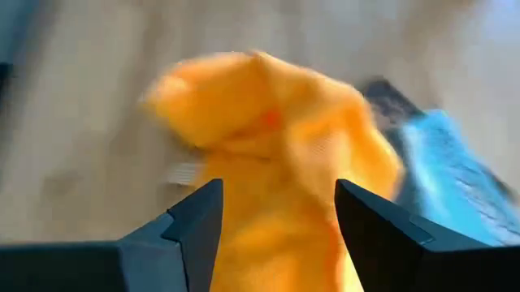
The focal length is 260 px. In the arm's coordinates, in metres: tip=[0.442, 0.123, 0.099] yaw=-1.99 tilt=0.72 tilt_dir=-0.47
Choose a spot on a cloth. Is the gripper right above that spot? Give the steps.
Cloth: pixel (272, 154)
Spot straight below the gripper: (274, 207)
Error right in the picture ≈ 0.001 m
Error up in the picture ≈ 0.035 m
Picture right, in the arm's axes = (cos(yaw), sin(yaw)) = (cos(-1.99), sin(-1.99)) = (-0.407, -0.913)
Picture up, in the arm's axes = (-sin(yaw), cos(yaw)) = (0.913, -0.407)
Move = error right * picture right + error up * picture up = 0.001 * (-0.407, -0.913) + 0.035 * (0.913, -0.407) = (0.032, -0.015) m
New position = tip + move = (0.442, 0.123) + (0.032, -0.015) = (0.474, 0.108) m
Distance to move = sqrt(0.032^2 + (-0.015)^2) = 0.035 m
Lined up (within 0.02 m)? 0.035 >= 0.02, so no
